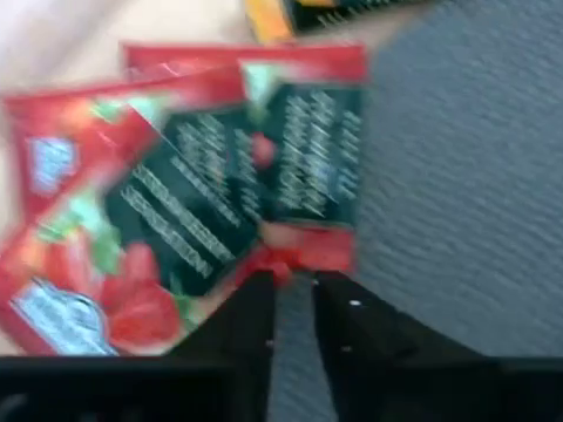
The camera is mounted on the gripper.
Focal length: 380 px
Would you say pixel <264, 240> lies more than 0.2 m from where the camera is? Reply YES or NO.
NO
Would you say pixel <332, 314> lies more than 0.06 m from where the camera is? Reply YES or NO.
YES
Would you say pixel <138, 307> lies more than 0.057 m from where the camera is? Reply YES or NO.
YES
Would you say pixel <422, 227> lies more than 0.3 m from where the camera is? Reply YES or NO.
NO
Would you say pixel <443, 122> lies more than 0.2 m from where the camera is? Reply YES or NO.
NO
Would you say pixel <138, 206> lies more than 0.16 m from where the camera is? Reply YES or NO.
NO
